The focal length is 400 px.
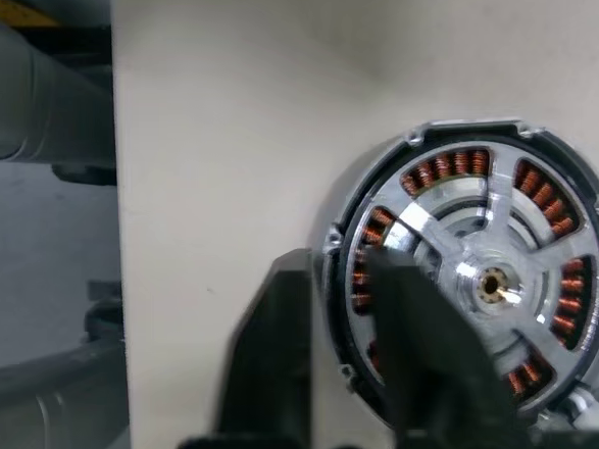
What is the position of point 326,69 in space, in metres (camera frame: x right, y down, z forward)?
(0.009, -0.051, 0.132)

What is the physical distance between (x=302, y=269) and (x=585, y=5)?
14.9cm

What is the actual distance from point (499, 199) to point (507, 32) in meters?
0.071

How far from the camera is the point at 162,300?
128 millimetres

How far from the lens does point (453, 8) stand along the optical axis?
0.139m

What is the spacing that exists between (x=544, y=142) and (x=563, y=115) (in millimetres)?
42

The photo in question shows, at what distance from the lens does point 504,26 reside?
142 mm

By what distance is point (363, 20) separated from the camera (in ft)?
0.439

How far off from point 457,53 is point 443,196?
0.198 feet

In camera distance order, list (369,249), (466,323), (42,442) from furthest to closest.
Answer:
(42,442) → (369,249) → (466,323)

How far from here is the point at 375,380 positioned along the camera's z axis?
0.356 feet

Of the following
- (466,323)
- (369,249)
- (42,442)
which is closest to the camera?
(466,323)

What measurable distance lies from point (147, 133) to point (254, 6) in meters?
0.054

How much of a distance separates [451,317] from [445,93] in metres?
0.094

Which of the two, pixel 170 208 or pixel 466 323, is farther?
pixel 170 208

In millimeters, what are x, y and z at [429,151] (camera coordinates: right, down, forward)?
(37, -20, 113)

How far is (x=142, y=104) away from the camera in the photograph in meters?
0.126

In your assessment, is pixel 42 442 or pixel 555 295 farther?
pixel 42 442

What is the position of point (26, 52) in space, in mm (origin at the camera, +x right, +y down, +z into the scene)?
(-190, -120, 270)

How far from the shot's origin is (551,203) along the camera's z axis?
0.388 ft

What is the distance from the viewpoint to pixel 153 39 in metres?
0.125

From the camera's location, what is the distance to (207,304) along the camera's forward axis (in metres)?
0.130

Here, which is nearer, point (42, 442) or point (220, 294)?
point (220, 294)
